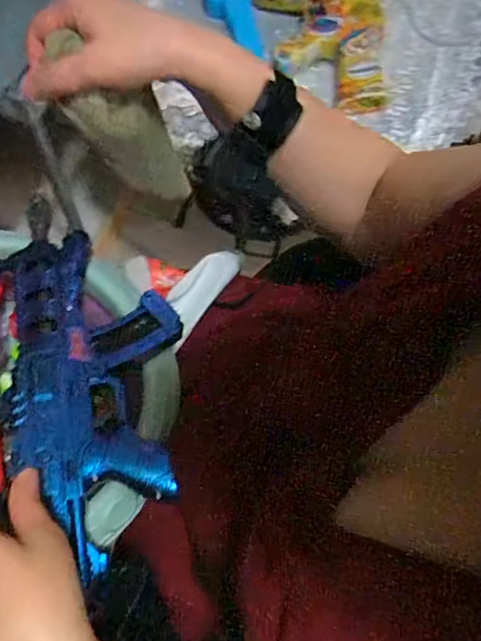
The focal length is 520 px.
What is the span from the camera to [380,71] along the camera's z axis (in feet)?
2.132

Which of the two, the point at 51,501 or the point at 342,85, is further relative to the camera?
the point at 342,85

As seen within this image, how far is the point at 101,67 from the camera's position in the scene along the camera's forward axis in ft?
1.218

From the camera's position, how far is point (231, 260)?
0.552 m

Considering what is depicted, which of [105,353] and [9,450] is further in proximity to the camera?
[105,353]

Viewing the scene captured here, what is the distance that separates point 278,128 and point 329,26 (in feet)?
1.126

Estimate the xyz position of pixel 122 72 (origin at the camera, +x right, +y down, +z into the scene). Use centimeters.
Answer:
(-8.4, -17.3, 37.5)

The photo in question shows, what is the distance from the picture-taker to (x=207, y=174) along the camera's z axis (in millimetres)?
449

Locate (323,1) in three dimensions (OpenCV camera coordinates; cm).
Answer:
(10.2, -39.9, 69.3)

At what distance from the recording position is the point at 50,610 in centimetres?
25.1

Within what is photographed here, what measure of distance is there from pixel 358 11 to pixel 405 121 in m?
0.159

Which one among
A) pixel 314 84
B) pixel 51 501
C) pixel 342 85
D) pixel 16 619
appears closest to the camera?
pixel 16 619

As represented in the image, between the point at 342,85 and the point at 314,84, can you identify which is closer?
the point at 342,85

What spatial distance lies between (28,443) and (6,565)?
0.119m

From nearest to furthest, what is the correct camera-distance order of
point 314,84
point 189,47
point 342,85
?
1. point 189,47
2. point 342,85
3. point 314,84

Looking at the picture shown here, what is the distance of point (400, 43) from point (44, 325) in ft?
1.905

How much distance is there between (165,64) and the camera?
378 millimetres

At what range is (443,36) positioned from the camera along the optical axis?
0.705 m

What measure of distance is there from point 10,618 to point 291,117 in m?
0.379

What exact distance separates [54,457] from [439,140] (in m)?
0.545

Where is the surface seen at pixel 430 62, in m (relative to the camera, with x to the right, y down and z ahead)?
(0.234, -0.318, 0.686)

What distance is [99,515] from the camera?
38.9cm

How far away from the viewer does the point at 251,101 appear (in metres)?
0.395
